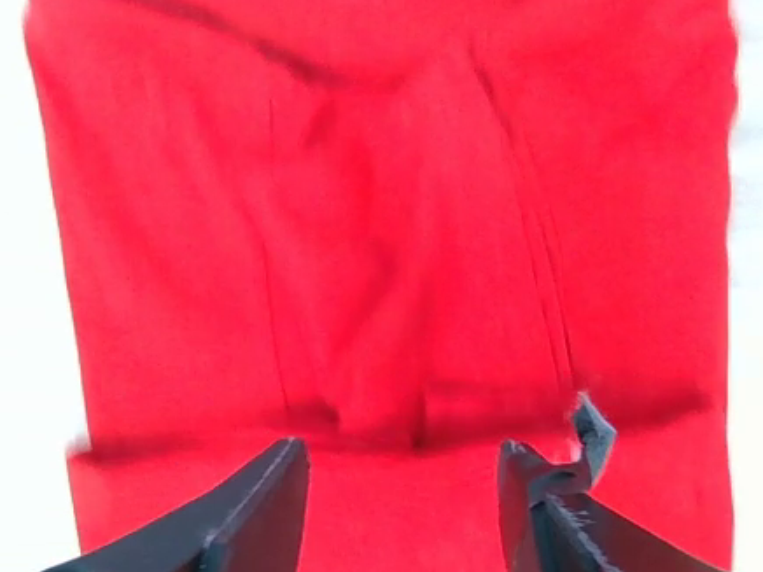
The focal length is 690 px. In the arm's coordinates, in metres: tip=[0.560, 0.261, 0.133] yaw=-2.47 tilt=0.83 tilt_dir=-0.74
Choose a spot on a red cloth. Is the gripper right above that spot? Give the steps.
Red cloth: at (375, 221)
Where the gripper would land: (452, 409)
Error right in the picture ≈ -0.029 m
Error up in the picture ≈ 0.069 m
Picture right, in the arm's axes = (cos(yaw), sin(yaw)) = (cos(-2.47), sin(-2.47)) = (-0.783, -0.622)
Picture up, in the arm's axes = (-sin(yaw), cos(yaw)) = (0.622, -0.783)
Move = error right × picture right + error up × picture up = -0.029 × (-0.783, -0.622) + 0.069 × (0.622, -0.783) = (0.066, -0.036) m
New position = tip + move = (0.560, 0.261) + (0.066, -0.036) = (0.626, 0.225) m
Distance to move = √(0.066² + (-0.036)²) = 0.075 m
Lined up (within 0.02 m)? 0.075 ≥ 0.02, so no
